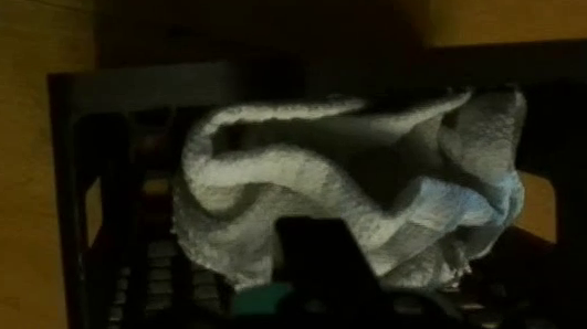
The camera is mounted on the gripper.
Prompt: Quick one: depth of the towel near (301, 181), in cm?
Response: 22.0

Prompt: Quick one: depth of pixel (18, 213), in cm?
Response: 32.0

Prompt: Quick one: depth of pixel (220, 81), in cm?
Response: 20.5

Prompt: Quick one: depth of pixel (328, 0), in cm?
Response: 32.8

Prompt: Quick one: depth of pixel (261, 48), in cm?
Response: 32.6

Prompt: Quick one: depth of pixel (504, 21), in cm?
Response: 33.9

